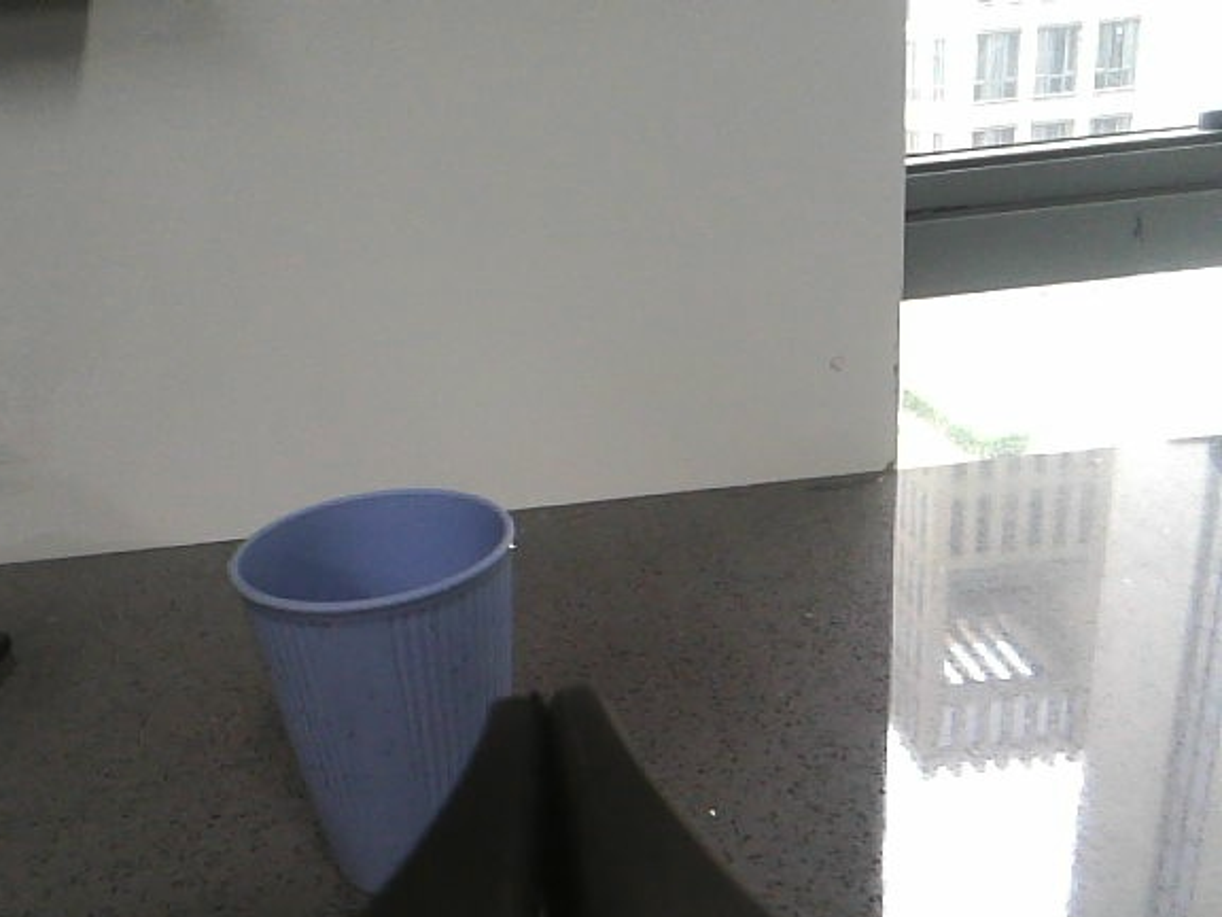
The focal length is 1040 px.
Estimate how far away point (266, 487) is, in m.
0.582
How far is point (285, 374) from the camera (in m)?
0.560
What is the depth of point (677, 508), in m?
0.571
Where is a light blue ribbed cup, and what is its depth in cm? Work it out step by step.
Pixel: (395, 627)
Edges: (284, 719), (509, 637)
Size in pixels = sqrt((509 - 284)**2 + (719 - 637)**2) = 239 px
True size ~ 6.7 cm
Depth = focal length * true size / size in pixels = 1040 * 6.7 / 239 = 29.2 cm
